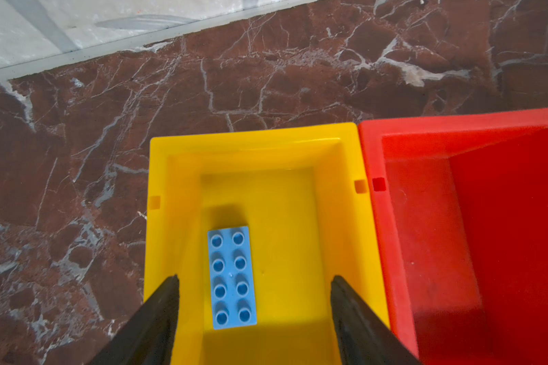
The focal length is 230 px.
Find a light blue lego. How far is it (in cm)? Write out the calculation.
Location: (232, 277)
Endpoints: (210, 279), (252, 276)
Size in the image = √((252 - 210)² + (279 - 276)²) = 42 px
Actual size ≈ 3.1 cm
Distance = focal length · actual size / size in the image = 230 · 3.1 / 42 = 17.0 cm
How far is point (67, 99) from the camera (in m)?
0.225
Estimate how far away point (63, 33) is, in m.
0.237
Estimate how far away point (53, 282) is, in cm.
19.2
